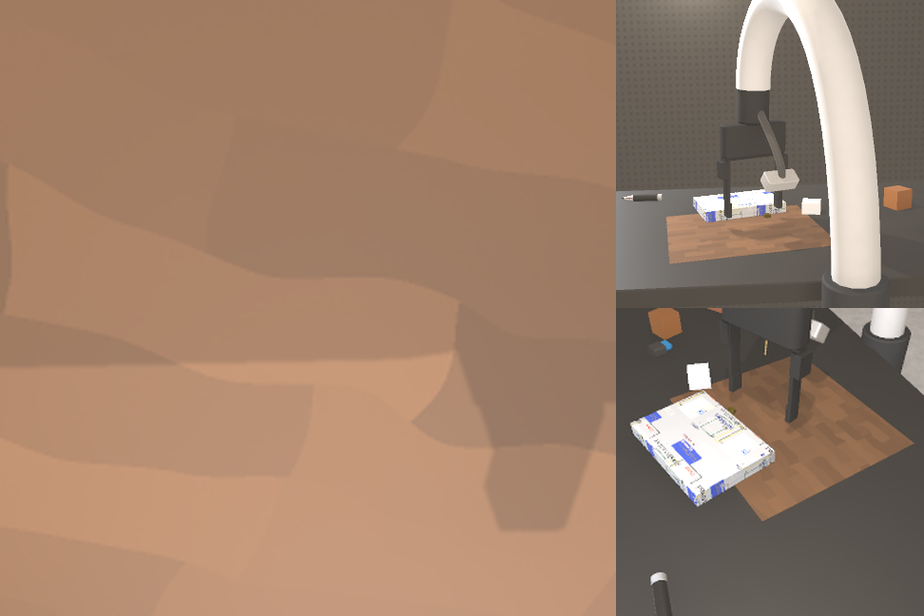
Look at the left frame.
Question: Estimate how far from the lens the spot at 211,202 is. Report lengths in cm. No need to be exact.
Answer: 11

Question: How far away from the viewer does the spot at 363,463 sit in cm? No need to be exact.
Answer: 13

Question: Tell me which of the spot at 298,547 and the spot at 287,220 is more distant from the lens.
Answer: spot at 298,547

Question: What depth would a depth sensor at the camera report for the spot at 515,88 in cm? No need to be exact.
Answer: 11

